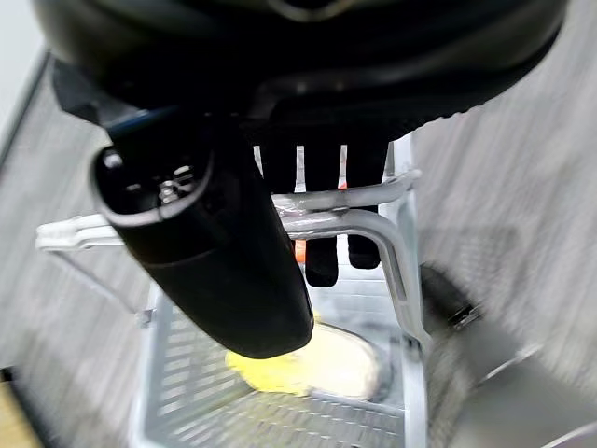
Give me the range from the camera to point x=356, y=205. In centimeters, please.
roughly 9.8 cm

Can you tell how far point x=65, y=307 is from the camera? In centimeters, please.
roughly 118.3 cm

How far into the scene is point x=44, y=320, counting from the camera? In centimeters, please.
roughly 123.9 cm

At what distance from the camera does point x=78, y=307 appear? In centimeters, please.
roughly 113.8 cm

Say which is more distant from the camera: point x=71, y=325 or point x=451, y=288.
point x=71, y=325

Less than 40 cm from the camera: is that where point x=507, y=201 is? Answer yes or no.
no

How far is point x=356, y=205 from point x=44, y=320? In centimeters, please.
roughly 166.6 cm

